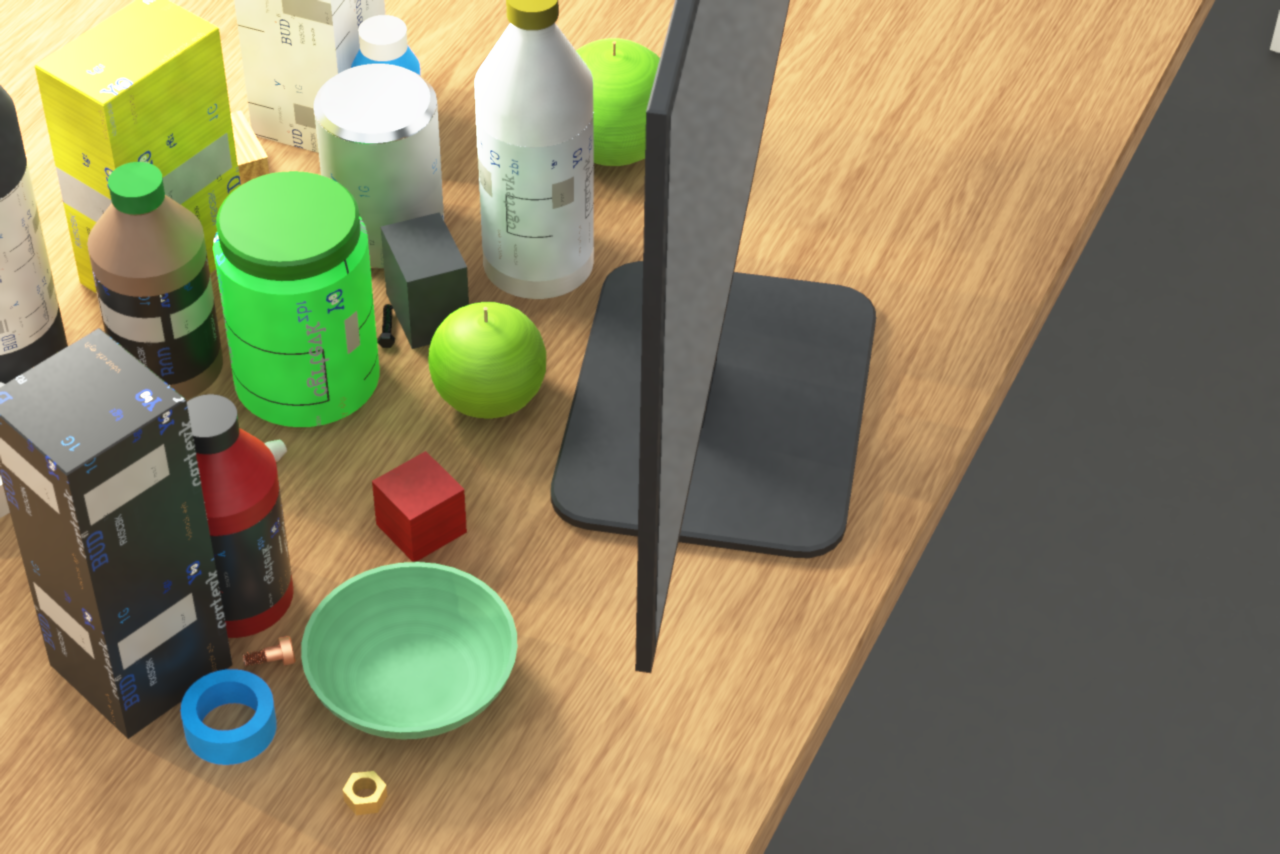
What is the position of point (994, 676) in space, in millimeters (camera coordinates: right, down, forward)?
(358, 252, 2477)

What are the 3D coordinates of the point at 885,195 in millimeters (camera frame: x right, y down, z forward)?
(159, -150, 1589)

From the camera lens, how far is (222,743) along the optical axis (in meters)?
1.261

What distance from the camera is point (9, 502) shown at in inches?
47.97

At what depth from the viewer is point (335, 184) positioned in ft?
4.555

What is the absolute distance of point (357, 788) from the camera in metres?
1.262

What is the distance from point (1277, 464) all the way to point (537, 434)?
1.456 m

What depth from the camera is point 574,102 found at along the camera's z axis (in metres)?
1.421

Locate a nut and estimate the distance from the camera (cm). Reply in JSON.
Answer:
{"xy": [365, 783], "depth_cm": 126.2}

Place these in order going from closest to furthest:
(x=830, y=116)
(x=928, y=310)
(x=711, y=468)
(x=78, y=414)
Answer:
(x=78, y=414) → (x=711, y=468) → (x=928, y=310) → (x=830, y=116)

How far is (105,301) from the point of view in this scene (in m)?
1.405

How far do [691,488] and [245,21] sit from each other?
43.1 centimetres

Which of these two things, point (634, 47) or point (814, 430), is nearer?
point (814, 430)

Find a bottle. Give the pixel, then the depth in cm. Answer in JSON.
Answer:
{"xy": [535, 156], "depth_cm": 143.5}

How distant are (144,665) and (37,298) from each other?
0.879 feet

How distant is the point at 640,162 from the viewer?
1.609 meters

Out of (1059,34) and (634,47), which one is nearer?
(634,47)

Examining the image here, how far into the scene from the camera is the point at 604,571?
1368 mm

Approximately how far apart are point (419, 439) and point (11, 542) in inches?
9.39
